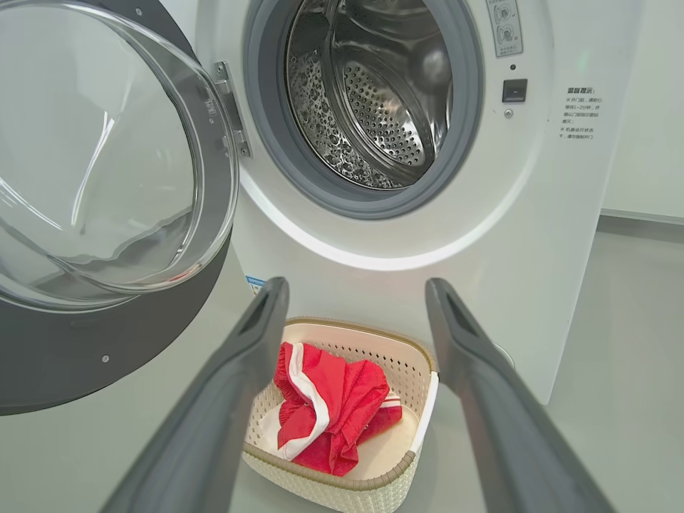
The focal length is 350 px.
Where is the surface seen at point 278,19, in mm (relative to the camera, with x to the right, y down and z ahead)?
(-74, -275, 400)

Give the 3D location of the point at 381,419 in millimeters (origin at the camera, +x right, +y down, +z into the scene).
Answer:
(54, 223, 478)

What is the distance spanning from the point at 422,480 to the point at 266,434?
21.0 centimetres

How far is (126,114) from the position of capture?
293 mm

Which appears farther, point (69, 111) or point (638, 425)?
point (638, 425)

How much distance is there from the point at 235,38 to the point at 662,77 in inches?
29.42

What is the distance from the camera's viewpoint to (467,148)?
1.173ft

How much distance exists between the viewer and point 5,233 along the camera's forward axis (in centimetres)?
23.5

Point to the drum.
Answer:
(379,100)

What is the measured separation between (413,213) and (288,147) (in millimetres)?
194

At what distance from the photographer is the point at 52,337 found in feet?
0.910

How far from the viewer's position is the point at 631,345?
0.555m

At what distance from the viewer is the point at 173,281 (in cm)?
31.1

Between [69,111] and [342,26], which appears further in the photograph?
[342,26]

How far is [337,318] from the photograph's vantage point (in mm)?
595

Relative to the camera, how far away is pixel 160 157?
0.322 metres

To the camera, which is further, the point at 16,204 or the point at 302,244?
the point at 302,244

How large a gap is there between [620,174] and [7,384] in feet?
3.335
